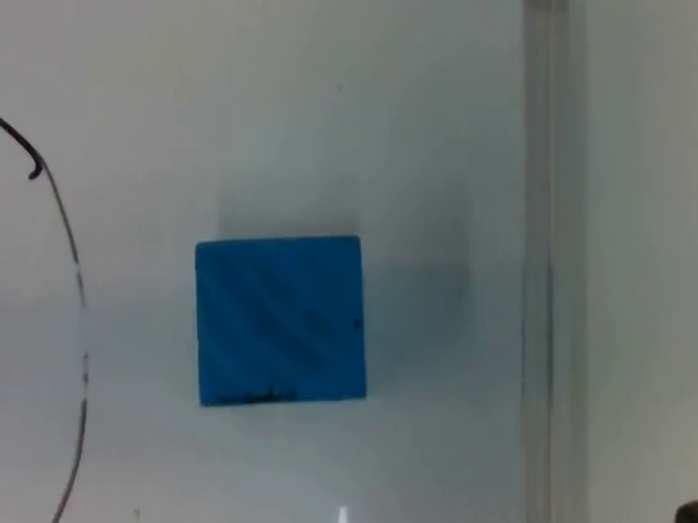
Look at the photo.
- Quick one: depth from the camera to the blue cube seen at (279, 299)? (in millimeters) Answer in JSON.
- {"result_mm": 237}
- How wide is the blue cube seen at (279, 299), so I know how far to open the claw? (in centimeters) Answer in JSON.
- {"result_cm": 5}
